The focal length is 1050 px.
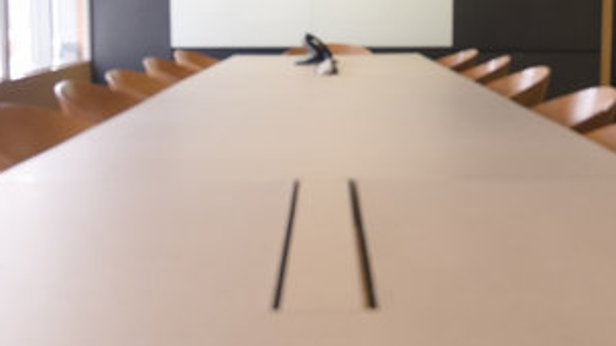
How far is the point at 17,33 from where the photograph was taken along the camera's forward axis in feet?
26.2

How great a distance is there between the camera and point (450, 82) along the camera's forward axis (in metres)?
4.56

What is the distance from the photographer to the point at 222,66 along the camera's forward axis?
603 cm

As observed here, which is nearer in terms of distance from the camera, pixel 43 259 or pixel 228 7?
pixel 43 259

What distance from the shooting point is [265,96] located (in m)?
3.93

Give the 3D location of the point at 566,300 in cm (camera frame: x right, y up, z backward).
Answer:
(28, -14, -115)

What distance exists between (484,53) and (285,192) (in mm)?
7877

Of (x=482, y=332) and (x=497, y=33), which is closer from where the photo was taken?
(x=482, y=332)

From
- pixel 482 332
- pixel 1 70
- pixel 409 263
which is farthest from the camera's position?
pixel 1 70

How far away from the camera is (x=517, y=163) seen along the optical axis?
85.9 inches

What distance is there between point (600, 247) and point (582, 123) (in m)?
2.15

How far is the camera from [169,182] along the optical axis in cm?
200

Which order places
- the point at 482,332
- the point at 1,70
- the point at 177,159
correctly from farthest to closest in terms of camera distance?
the point at 1,70
the point at 177,159
the point at 482,332

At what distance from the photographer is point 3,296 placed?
3.92 ft

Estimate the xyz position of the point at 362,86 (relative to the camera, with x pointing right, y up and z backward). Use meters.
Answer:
(0.23, 0.36, -4.43)

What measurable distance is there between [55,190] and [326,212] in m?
0.53

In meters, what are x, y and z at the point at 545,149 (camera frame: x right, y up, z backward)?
(0.54, 0.05, -2.39)

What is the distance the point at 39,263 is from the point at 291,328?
1.47 ft

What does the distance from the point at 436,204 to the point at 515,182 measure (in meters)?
0.28

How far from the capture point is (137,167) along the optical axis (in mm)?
2187

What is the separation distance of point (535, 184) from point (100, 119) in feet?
8.75

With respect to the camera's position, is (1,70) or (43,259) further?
(1,70)

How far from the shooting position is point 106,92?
177 inches
